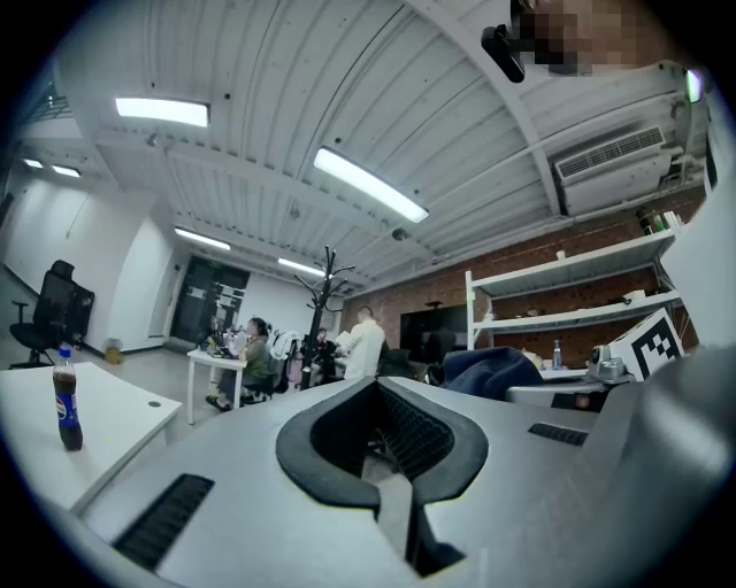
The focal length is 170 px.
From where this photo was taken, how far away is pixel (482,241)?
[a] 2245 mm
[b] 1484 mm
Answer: [a]
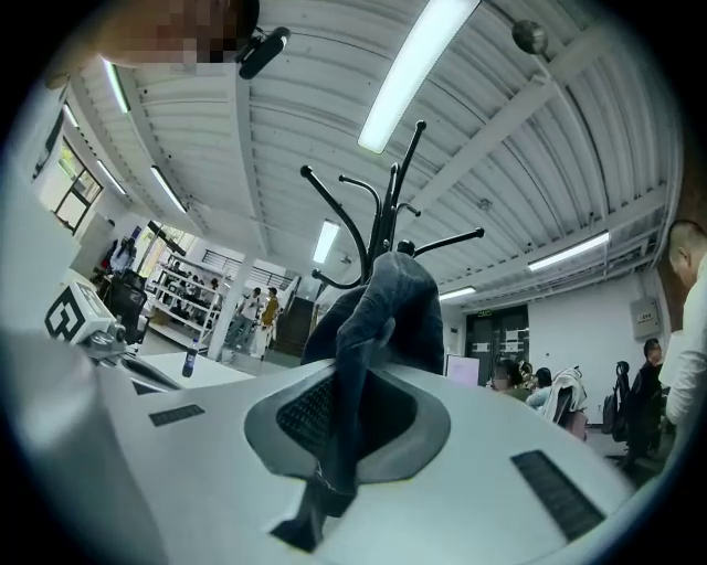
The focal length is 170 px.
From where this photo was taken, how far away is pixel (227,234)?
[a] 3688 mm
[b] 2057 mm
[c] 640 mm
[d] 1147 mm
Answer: [a]
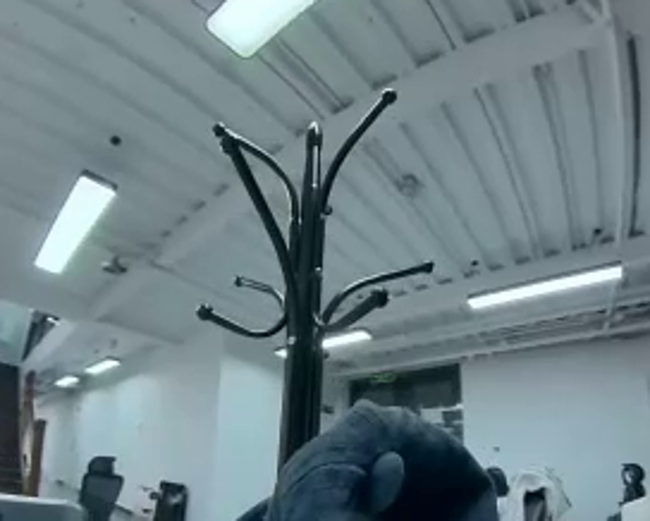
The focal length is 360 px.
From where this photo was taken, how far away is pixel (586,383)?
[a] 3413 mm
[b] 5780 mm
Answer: [a]
